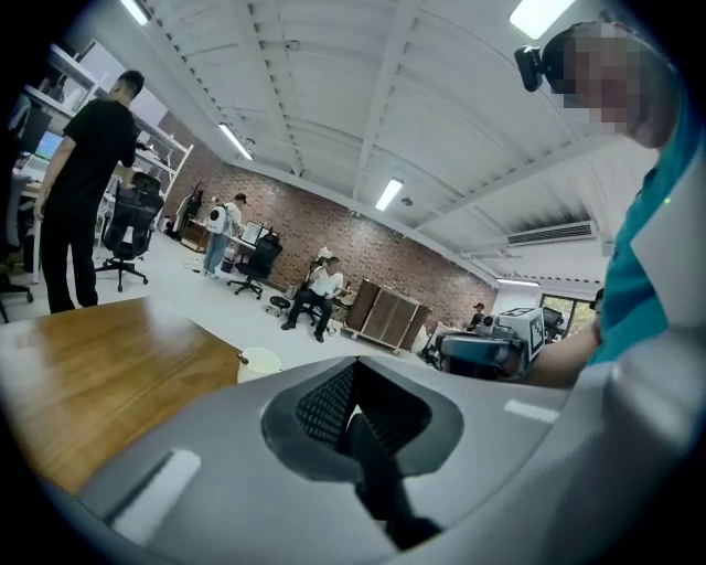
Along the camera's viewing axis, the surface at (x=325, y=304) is 2.856 metres out.
